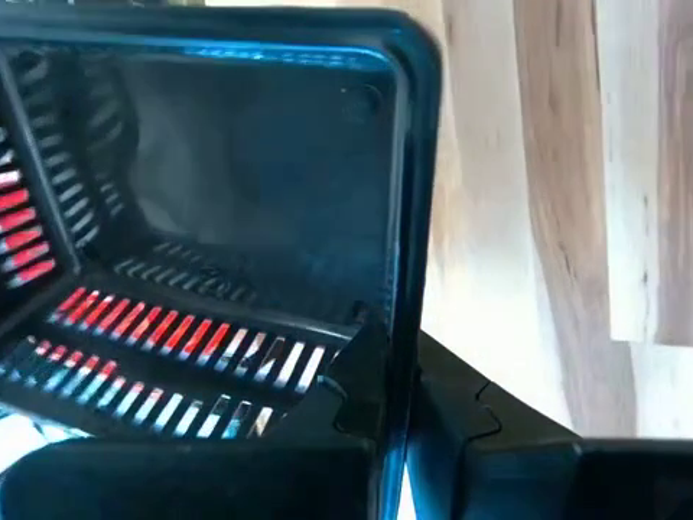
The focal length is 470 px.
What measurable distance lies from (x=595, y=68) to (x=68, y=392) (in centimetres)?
29.5

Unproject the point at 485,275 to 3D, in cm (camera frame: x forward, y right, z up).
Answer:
(32.5, 9.8, -1.1)

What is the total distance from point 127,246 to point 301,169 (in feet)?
0.30

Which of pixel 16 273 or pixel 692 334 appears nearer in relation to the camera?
pixel 16 273

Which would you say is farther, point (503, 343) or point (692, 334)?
point (503, 343)

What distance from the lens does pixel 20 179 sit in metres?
0.18

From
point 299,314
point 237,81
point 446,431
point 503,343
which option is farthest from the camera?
point 503,343

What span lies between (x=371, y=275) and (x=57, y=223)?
0.13 meters

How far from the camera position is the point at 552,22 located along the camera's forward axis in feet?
0.86

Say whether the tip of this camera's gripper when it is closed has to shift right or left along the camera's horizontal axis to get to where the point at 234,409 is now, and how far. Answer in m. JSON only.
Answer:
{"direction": "left", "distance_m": 0.049}

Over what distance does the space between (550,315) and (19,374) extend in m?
0.29

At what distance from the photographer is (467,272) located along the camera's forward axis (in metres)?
0.33

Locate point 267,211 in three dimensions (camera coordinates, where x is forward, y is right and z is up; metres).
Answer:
(0.175, -0.029, 0.018)

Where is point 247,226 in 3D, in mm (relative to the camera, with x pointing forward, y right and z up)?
(181, -38, 13)

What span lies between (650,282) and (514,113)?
0.13 meters

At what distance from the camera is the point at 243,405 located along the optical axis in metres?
0.15

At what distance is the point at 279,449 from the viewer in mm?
36

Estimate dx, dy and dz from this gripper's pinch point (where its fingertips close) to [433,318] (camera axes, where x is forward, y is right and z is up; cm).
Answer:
(25.0, 5.5, -2.5)

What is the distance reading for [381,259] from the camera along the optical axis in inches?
6.55

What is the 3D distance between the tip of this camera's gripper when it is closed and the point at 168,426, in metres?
0.09

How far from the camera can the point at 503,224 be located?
30.9 centimetres

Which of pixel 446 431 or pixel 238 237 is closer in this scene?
pixel 446 431

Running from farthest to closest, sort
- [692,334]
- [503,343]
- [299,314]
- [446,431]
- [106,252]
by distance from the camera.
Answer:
1. [503,343]
2. [692,334]
3. [106,252]
4. [299,314]
5. [446,431]

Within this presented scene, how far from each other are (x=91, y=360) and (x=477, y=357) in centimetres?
26.1

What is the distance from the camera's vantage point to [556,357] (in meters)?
0.31

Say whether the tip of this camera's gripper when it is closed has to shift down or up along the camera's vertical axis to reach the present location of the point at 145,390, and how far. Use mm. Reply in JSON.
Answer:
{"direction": "down", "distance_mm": 25}

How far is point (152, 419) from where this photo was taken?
0.15 m
